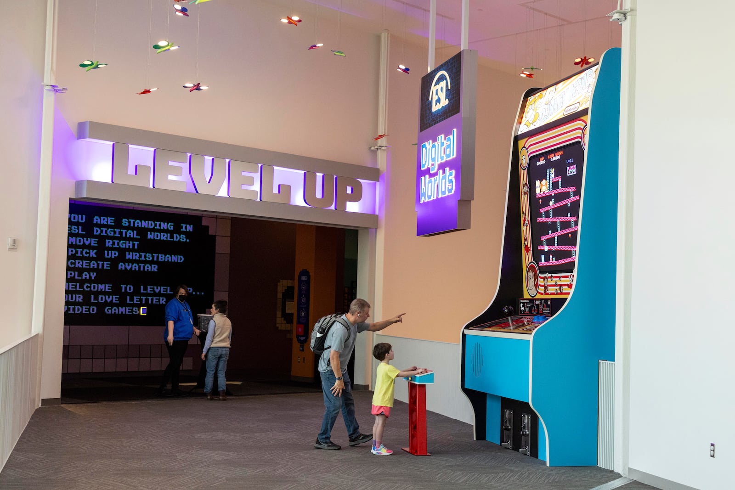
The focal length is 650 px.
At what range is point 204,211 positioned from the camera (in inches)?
310

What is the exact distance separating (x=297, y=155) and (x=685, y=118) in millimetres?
5086

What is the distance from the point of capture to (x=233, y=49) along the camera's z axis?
27.0 feet

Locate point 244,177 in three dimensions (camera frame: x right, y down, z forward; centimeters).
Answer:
(-154, -84, 814)

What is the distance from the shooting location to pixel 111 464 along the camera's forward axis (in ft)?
15.2

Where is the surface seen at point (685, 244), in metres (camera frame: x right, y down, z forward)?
(2.11, 0.00, 4.32)

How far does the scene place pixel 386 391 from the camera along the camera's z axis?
5.16 m

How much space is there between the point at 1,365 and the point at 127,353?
247 inches

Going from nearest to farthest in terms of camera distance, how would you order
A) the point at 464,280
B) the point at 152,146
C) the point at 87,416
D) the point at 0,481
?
1. the point at 0,481
2. the point at 87,416
3. the point at 152,146
4. the point at 464,280

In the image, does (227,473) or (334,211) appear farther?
(334,211)

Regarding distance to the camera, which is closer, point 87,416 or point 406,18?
point 87,416

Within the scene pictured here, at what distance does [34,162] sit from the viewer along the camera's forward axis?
22.6ft

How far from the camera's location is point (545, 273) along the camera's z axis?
5551mm

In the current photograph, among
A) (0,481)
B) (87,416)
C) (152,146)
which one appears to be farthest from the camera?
(152,146)

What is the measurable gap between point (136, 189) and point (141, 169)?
26 centimetres

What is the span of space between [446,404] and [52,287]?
4413 millimetres

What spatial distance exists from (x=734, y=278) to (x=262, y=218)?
573 centimetres

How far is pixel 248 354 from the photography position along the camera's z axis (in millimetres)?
11500

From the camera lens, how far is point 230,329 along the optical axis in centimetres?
792

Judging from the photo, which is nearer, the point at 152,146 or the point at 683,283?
the point at 683,283

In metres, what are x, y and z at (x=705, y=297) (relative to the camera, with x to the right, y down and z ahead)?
(2.15, 0.33, 4.14)

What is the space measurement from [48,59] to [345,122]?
3741 millimetres

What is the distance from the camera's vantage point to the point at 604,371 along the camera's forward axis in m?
4.96
